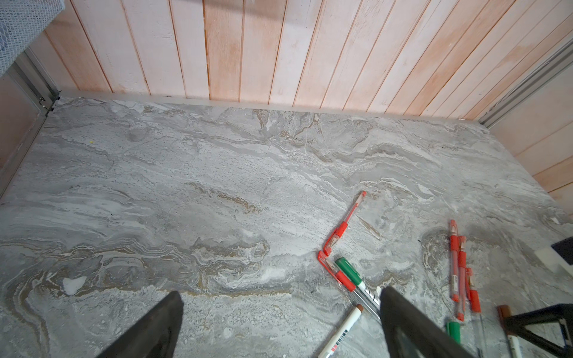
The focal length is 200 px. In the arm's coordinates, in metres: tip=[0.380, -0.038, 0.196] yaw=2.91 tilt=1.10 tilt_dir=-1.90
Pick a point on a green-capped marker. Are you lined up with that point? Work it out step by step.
Green-capped marker: at (348, 269)
Spot straight below the gripper: (248, 325)
Gap right in the picture ≈ 0.138 m
Gap up in the picture ≈ 0.062 m
Picture right, in the arm's axes = (cos(yaw), sin(yaw)) = (cos(2.91), sin(2.91)) = (-0.973, 0.230)
Picture up, in the arm's axes = (-sin(yaw), cos(yaw)) = (-0.230, -0.973)
Move = gap right * picture right + gap up * picture up = 0.138 * (-0.973, 0.230) + 0.062 * (-0.230, -0.973) = (-0.149, -0.029) m
New position = tip + move = (0.380, -0.038) + (-0.149, -0.029) = (0.231, -0.067) m
Distance to move = sqrt((-0.149)^2 + (-0.029)^2) = 0.152 m
Lined up (within 0.02 m)? 0.152 >= 0.02, so no
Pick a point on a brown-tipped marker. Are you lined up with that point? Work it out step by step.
Brown-tipped marker: at (341, 330)
Spot straight below the gripper: (248, 325)
Gap right in the picture ≈ 0.116 m
Gap up in the picture ≈ -0.005 m
Picture right, in the arm's axes = (cos(yaw), sin(yaw)) = (cos(2.91), sin(2.91)) = (-0.973, 0.230)
Picture up, in the arm's axes = (-sin(yaw), cos(yaw)) = (-0.230, -0.973)
Move = gap right * picture right + gap up * picture up = 0.116 * (-0.973, 0.230) + (-0.005) * (-0.230, -0.973) = (-0.112, 0.032) m
New position = tip + move = (0.380, -0.038) + (-0.112, 0.032) = (0.268, -0.006) m
Distance to move = sqrt((-0.112)^2 + 0.032^2) = 0.116 m
Lined up (within 0.02 m)? 0.116 >= 0.02, so no
